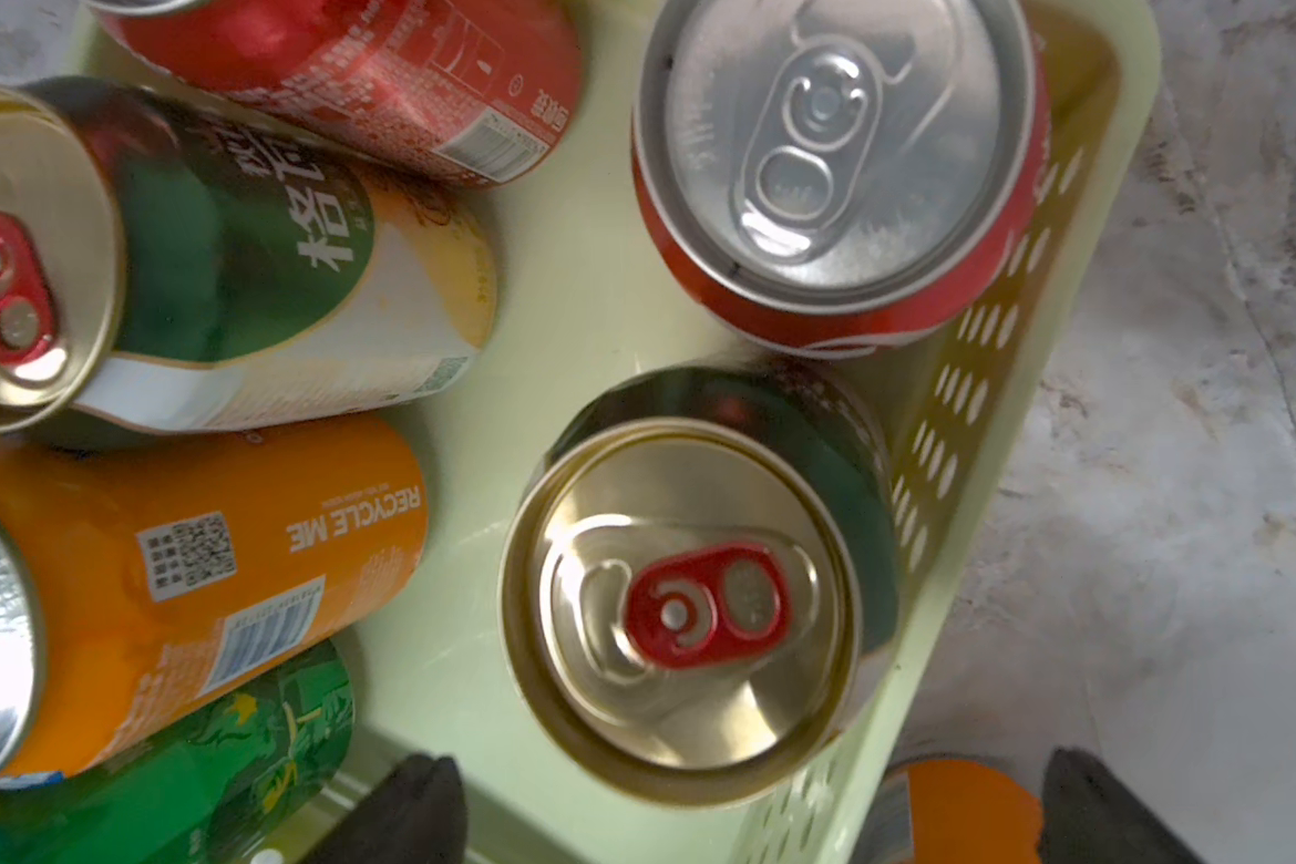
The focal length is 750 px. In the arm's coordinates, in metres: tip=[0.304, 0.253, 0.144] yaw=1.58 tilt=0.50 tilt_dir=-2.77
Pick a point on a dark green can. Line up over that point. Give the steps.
Dark green can: at (692, 605)
Spot straight below the gripper: (774, 738)
Offset right in the picture ≈ -0.011 m
Offset up in the picture ≈ 0.018 m
Picture right, in the arm's axes = (cos(yaw), sin(yaw)) = (cos(1.58), sin(1.58)) = (-0.009, 1.000)
Picture up, in the arm's axes = (-sin(yaw), cos(yaw)) = (-1.000, -0.009)
Move = offset right × picture right + offset up × picture up = -0.011 × (-0.009, 1.000) + 0.018 × (-1.000, -0.009) = (-0.018, -0.011) m
New position = tip + move = (0.304, 0.253) + (-0.018, -0.011) = (0.286, 0.242) m
Length of the move = √((-0.018)² + (-0.011)²) = 0.021 m
Lined up before the move (within 0.02 m)? 0.021 ≥ 0.02, so no
